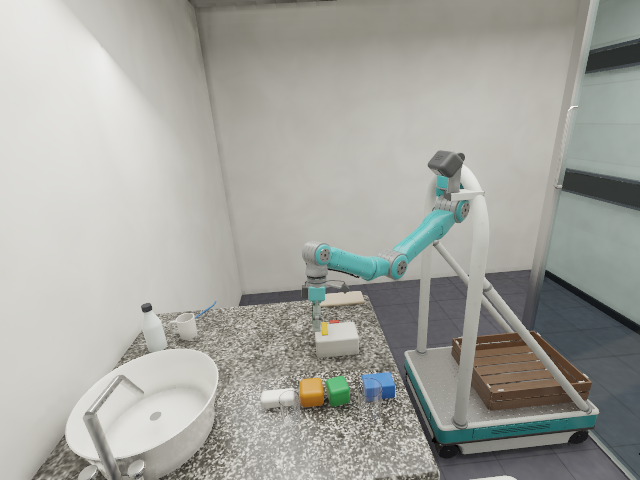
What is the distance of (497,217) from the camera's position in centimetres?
329.9

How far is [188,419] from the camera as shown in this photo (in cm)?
92.2

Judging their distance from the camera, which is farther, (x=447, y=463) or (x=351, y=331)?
(x=447, y=463)

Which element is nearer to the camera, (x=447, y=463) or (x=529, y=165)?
(x=447, y=463)

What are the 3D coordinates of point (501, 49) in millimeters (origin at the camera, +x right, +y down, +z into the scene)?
(1553, -1630, 2767)

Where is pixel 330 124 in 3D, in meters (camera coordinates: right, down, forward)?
(0.094, -1.029, 2.881)

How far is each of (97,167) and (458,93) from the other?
9.331ft

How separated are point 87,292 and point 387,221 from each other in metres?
2.634

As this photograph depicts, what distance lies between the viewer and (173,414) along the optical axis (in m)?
0.941

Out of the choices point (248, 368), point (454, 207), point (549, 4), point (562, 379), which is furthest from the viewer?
point (549, 4)

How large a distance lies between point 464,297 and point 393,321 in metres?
0.813

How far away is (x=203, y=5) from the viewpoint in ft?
8.157

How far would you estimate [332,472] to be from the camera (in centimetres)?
76.6

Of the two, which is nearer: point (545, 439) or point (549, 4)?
point (545, 439)

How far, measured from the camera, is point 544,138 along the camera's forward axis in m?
3.054

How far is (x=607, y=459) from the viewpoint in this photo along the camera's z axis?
1613 mm

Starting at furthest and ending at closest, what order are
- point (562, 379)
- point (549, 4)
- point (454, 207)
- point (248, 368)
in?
point (549, 4), point (562, 379), point (454, 207), point (248, 368)

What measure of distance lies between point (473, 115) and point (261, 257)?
2.402 m

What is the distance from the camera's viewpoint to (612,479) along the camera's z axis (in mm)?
1526

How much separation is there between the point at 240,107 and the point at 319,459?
269.1 centimetres

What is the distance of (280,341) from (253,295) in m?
2.216

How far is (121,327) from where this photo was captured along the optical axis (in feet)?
4.004

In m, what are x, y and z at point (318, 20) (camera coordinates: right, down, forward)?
(-0.012, -1.767, 2.603)
